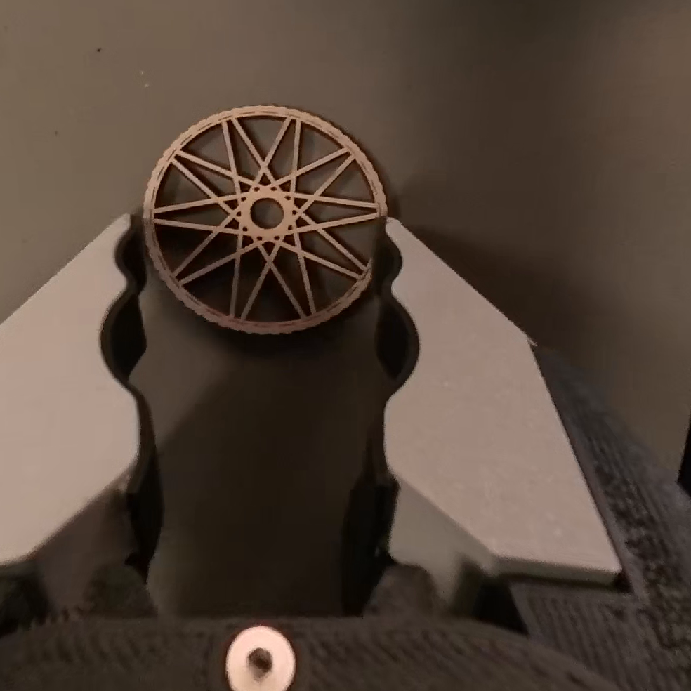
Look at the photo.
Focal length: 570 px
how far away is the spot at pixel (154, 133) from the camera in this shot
14.9 centimetres
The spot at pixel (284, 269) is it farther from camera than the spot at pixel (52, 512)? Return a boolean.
true
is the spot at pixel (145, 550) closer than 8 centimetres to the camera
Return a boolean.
false
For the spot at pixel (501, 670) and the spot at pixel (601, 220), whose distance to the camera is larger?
the spot at pixel (601, 220)
